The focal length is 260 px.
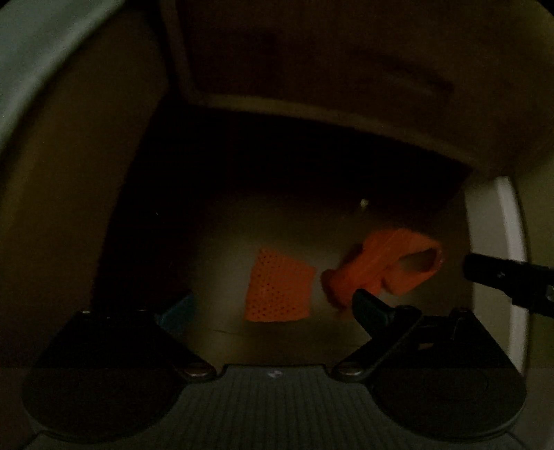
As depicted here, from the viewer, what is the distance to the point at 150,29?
0.169m

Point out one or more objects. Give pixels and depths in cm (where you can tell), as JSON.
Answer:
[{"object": "wrapper", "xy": [381, 267], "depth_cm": 31.7}, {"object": "flat orange mesh square", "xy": [279, 289]}]

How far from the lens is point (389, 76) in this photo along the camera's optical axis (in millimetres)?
196

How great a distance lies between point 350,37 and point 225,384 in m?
0.245

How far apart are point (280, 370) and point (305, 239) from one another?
0.298 metres

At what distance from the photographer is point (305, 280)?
1.121 ft

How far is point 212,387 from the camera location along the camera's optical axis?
0.052m

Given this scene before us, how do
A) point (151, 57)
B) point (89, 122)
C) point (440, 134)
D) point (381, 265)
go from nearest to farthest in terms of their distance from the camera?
point (89, 122) → point (151, 57) → point (440, 134) → point (381, 265)

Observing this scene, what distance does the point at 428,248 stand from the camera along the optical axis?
13.75 inches

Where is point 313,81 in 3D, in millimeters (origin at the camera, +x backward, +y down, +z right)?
(-223, -150, 39)

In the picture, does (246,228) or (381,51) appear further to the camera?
(246,228)

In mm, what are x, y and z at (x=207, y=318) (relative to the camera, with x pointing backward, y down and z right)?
(-324, 118, -91)

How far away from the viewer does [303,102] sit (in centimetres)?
25.2

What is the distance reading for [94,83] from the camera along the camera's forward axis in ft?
0.451

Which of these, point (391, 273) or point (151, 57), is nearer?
point (151, 57)

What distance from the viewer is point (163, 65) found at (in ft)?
0.735

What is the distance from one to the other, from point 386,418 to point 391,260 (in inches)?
12.30

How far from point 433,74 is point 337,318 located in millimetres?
321
